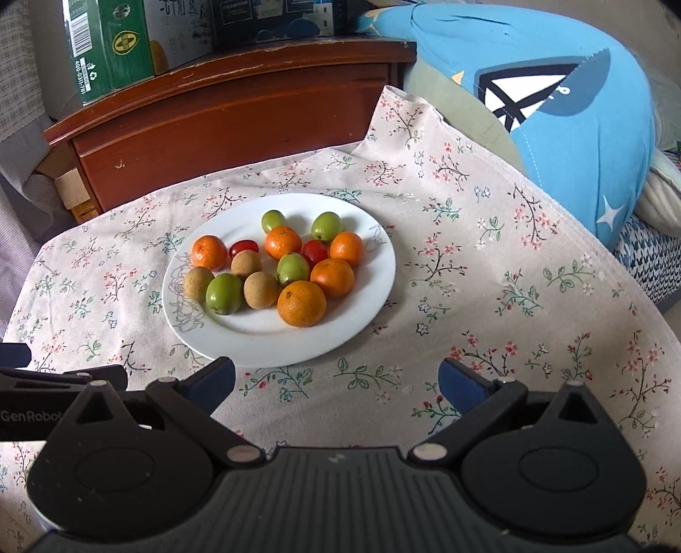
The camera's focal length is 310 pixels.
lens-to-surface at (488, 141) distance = 245 mm
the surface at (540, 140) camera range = 183 mm
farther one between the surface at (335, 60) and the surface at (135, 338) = The surface at (335, 60)
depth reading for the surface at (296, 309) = 217 mm
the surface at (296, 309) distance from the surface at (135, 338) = 153 mm
